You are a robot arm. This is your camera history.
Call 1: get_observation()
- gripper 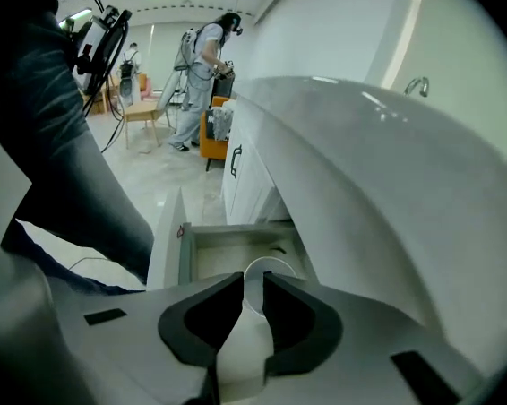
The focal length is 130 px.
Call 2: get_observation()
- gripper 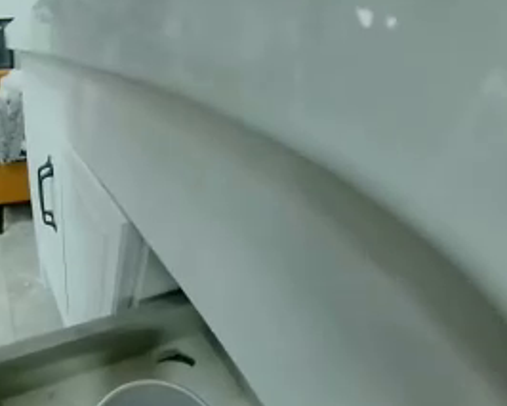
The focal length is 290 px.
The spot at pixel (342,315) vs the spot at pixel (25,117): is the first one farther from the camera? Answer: no
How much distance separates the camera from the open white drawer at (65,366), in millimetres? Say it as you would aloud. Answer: one hundred sixty millimetres
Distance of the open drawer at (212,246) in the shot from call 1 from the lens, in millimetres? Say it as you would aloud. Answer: two hundred forty millimetres
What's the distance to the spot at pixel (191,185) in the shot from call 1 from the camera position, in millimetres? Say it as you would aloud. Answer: one thousand seventeen millimetres
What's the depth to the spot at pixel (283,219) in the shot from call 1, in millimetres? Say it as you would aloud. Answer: two hundred sixty-nine millimetres
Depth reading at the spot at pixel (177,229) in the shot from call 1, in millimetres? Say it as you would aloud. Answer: one hundred fifty-three millimetres
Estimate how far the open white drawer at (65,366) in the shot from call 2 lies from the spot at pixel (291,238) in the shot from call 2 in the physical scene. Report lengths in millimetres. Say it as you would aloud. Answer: one hundred ninety-nine millimetres
